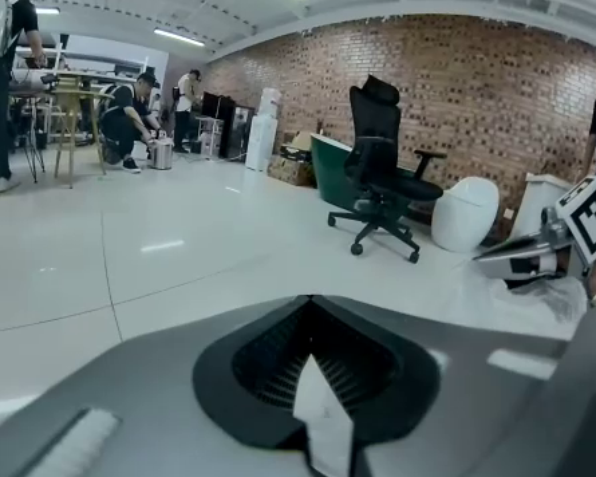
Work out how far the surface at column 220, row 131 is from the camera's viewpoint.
approximately 3.50m
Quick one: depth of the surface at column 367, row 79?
approximately 1.08m
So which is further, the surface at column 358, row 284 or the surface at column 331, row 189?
the surface at column 331, row 189
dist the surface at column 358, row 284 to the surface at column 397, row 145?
approximately 1.09m
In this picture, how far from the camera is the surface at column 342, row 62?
approximately 2.01m
